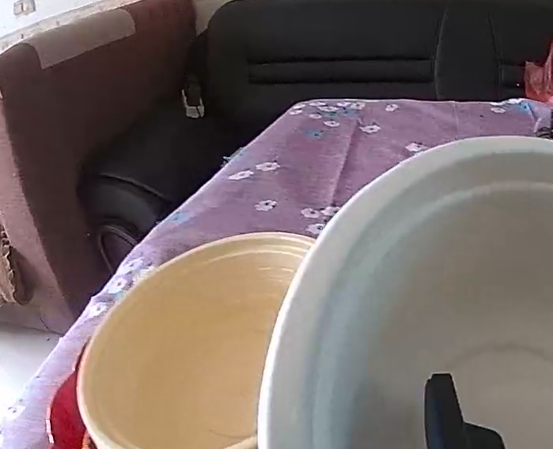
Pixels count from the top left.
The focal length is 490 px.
Judging from the image, how far is the cream bowl @ x=186, y=346 from the large white bowl @ x=550, y=329?
A: 0.08 m
B: 0.12 m
C: 0.19 m
D: 0.05 m
=> C
I'd like the distance from the camera to the cream bowl @ x=186, y=346.
A: 0.26 m
B: 0.11 m
C: 0.17 m
=> A
Find the distance between the large white bowl @ x=550, y=329 and the camera.
A: 0.13 m
B: 0.08 m
C: 0.21 m
=> A
